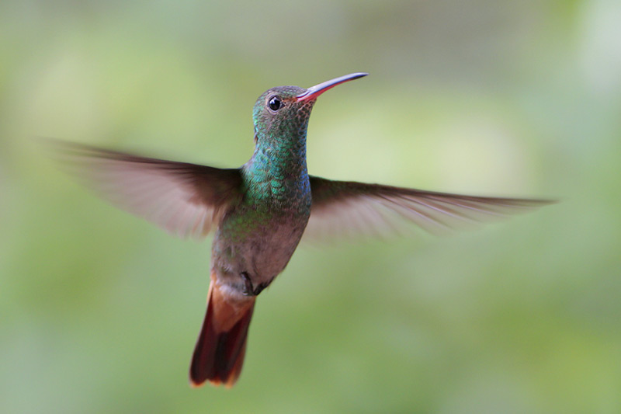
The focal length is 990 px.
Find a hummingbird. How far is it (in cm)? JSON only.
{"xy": [261, 213], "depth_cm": 23.2}
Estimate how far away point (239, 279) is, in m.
0.249
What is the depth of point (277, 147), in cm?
22.4
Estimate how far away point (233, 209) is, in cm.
24.0
